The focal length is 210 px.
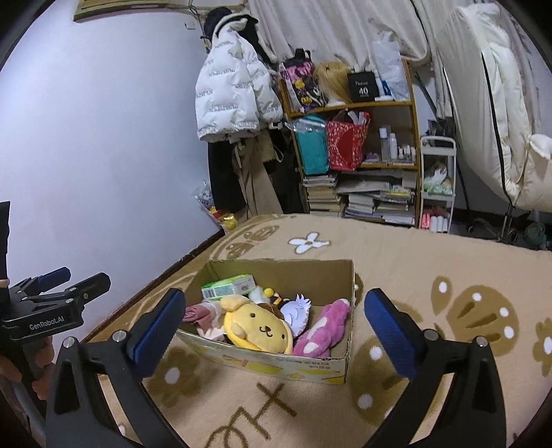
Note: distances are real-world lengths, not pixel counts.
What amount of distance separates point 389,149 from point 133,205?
1.47 metres

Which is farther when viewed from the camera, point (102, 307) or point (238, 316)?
point (102, 307)

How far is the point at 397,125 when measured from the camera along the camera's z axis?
98.8cm

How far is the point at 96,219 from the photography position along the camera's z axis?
86.1cm

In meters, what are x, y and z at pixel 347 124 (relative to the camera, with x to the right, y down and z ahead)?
(0.344, -0.495, 0.883)

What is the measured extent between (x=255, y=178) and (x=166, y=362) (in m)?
1.11

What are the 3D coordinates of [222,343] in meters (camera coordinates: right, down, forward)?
(-0.061, 0.131, 0.213)

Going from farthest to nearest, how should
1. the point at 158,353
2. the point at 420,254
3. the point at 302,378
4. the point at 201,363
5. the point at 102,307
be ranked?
the point at 102,307 > the point at 420,254 > the point at 201,363 > the point at 302,378 > the point at 158,353

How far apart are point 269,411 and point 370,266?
33.0 cm

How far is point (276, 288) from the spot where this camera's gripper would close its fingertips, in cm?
22.9

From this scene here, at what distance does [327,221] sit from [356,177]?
27.33 inches

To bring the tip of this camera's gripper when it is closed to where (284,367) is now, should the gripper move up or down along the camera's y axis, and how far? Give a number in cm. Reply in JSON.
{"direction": "down", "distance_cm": 12.7}

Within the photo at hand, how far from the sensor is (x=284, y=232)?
615mm

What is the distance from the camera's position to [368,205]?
114.0 cm

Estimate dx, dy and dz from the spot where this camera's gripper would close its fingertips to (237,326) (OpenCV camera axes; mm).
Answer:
(-46, 80, 102)

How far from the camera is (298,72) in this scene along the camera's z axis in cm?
89.2

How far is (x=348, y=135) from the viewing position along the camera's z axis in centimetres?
91.6

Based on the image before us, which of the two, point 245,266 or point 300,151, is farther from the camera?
point 300,151

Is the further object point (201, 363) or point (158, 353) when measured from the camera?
point (201, 363)

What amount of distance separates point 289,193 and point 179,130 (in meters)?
0.84

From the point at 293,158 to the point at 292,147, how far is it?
0.247 feet

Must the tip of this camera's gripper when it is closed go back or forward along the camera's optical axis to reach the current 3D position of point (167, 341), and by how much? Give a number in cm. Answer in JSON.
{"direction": "back", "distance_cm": 5.1}

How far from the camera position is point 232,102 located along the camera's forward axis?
0.85 m

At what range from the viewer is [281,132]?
129.0 centimetres

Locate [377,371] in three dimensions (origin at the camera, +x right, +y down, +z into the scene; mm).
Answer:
(143, 201, 223)

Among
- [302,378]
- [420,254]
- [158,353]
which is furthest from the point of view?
[420,254]

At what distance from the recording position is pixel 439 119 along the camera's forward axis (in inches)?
29.96
